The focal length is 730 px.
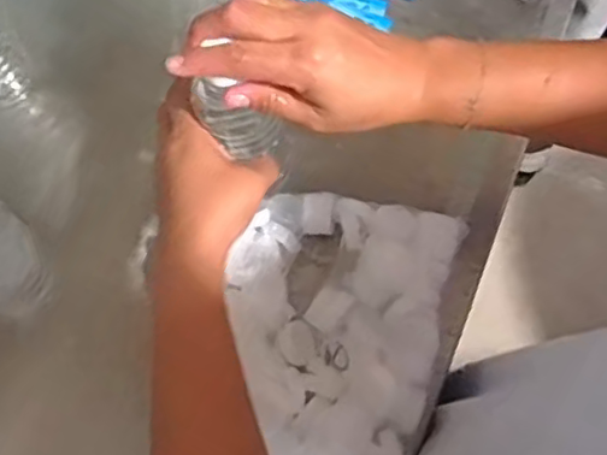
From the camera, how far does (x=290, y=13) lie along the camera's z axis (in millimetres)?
414

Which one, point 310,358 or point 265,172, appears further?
point 310,358

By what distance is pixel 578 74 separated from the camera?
0.436 meters

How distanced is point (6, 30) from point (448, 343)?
17.18 inches

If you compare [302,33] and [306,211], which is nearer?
[302,33]

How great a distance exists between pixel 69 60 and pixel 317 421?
0.371 metres

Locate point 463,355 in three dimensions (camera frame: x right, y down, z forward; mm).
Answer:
(315, 255, 1508)

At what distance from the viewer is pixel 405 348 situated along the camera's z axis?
0.515 metres

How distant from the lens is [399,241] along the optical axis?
0.545 m

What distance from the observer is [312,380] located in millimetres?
512

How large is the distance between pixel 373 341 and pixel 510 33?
0.303 m

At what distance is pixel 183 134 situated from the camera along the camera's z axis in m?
0.461

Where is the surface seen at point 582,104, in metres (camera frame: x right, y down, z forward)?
(0.157, -0.070, 0.435)

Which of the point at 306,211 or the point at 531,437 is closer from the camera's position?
the point at 531,437

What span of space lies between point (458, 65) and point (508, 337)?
1124 mm

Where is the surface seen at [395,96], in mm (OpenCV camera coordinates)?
(53, -76, 433)

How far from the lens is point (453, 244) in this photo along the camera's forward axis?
55.2 cm

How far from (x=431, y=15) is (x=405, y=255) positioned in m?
0.230

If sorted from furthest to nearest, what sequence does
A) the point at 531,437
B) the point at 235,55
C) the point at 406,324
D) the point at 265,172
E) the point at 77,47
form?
the point at 77,47 → the point at 406,324 → the point at 265,172 → the point at 235,55 → the point at 531,437

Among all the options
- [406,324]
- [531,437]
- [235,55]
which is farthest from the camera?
[406,324]

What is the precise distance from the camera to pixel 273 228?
54.6cm

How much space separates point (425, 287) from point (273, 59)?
21.4 centimetres

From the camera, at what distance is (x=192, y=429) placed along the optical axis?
1.235 feet
